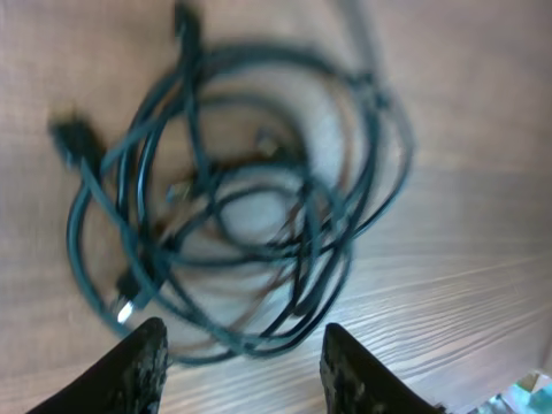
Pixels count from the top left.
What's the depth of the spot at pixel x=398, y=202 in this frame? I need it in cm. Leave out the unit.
32.1

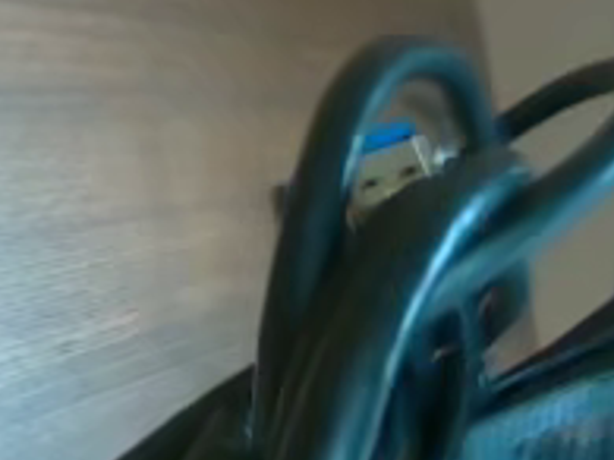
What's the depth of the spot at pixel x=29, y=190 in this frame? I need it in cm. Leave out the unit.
42.3

